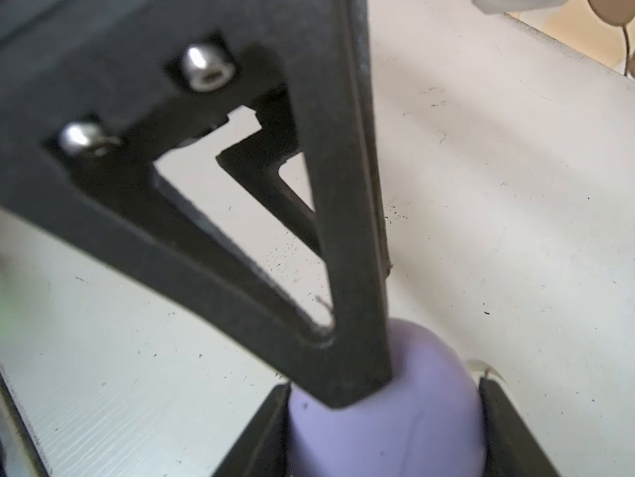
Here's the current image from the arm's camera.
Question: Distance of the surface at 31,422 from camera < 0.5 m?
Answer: Yes.

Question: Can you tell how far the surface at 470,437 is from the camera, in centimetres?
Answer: 8.0

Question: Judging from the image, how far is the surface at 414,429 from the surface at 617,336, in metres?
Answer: 0.290

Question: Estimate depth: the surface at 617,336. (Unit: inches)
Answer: 10.1

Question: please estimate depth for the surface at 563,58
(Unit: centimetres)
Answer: 46.0

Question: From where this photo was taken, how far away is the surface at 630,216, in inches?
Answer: 12.4

